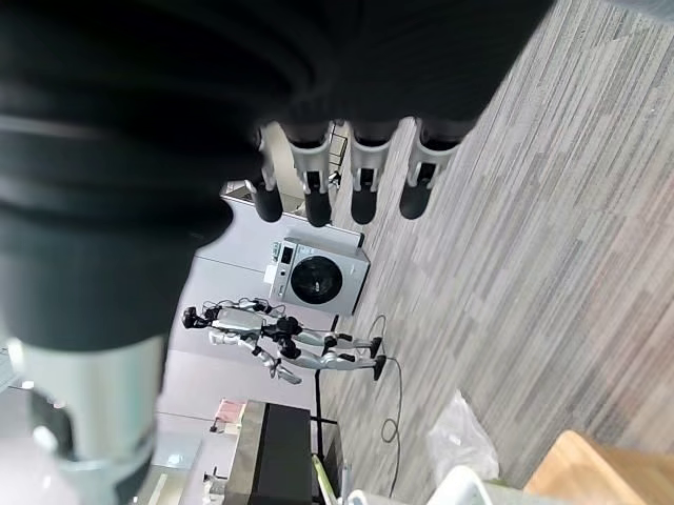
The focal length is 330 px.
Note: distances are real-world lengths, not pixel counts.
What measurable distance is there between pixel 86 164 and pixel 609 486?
50.0cm

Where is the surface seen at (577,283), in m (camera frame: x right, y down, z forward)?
(0.754, 0.044, 0.989)

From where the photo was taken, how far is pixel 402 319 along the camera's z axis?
6.705 ft

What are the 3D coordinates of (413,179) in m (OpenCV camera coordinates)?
(0.044, -0.043, 0.161)

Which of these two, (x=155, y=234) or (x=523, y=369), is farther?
(x=523, y=369)

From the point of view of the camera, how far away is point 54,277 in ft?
0.242

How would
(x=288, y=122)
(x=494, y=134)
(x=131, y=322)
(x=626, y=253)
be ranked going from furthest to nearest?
1. (x=494, y=134)
2. (x=626, y=253)
3. (x=288, y=122)
4. (x=131, y=322)

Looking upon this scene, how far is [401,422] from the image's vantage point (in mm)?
1767

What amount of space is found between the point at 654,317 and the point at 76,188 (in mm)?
1090

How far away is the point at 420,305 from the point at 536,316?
775mm

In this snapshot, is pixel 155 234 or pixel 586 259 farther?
pixel 586 259

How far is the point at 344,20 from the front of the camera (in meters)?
0.070

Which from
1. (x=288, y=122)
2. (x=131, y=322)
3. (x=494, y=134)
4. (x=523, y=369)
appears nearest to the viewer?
(x=131, y=322)

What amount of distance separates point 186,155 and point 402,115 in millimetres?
61

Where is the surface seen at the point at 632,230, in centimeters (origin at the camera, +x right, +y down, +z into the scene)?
(79.8, -9.6, 85.6)

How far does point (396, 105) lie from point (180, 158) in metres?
0.059

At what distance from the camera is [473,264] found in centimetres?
150.2

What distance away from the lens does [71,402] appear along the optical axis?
91mm

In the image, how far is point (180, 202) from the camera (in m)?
0.072

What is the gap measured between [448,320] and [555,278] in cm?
58.0

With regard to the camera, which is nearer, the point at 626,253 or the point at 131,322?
the point at 131,322

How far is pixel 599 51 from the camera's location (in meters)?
1.052

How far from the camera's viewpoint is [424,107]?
93 millimetres
